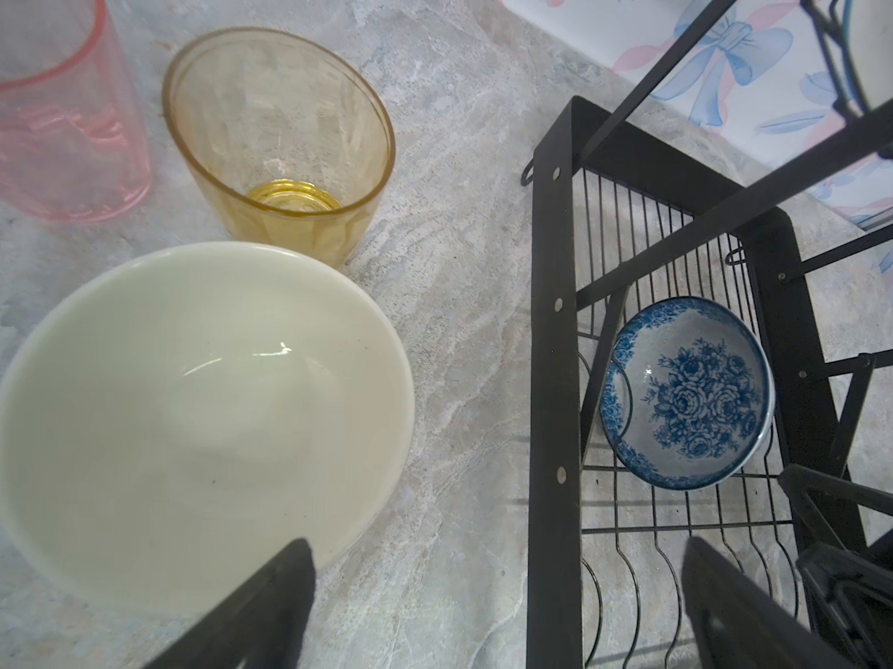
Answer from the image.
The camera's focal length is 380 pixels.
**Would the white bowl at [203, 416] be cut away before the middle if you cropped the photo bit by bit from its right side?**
no

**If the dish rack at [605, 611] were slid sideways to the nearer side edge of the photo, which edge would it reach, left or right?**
right

